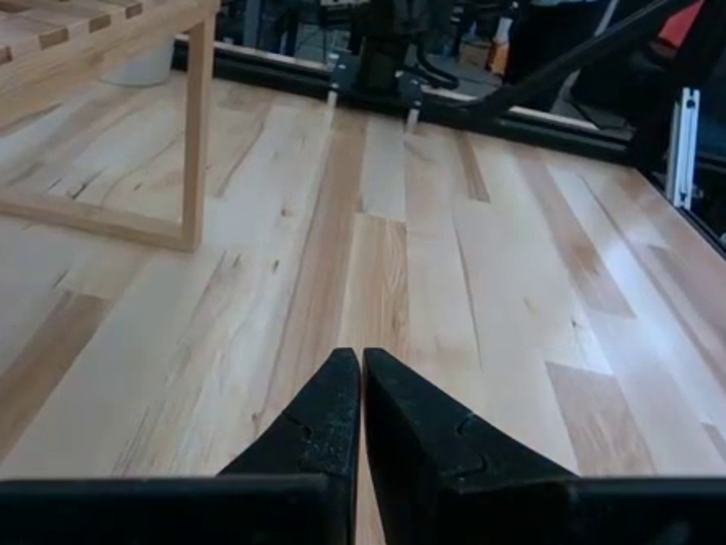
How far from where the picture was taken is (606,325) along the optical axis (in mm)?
400

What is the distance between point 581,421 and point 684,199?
441 millimetres

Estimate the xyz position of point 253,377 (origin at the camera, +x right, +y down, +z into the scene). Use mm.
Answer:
(-58, 56, 275)

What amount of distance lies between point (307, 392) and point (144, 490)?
0.161 ft

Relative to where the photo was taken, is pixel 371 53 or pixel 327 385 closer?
pixel 327 385

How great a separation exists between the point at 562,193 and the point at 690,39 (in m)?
0.296

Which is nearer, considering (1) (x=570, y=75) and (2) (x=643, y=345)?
(2) (x=643, y=345)

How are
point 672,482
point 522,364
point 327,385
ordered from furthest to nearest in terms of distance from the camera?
point 522,364 → point 327,385 → point 672,482

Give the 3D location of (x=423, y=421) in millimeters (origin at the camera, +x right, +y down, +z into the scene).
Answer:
(8, 20, 73)

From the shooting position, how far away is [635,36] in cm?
70.6

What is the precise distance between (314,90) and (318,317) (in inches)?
19.81

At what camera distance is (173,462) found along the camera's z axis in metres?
0.220

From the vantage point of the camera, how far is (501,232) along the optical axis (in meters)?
0.496

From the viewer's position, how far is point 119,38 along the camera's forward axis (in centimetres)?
16.6

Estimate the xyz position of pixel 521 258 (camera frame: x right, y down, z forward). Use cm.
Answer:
(13.2, -1.1, 45.9)

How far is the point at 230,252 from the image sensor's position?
1.218 ft

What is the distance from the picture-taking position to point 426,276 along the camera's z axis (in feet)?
1.321

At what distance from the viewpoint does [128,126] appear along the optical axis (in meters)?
0.519

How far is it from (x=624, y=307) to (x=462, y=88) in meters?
0.445

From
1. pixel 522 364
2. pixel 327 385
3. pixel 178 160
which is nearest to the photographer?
pixel 327 385

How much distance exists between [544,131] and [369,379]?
0.748 meters

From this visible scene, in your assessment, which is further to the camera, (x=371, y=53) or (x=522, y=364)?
(x=371, y=53)

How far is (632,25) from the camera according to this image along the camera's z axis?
2.299 ft
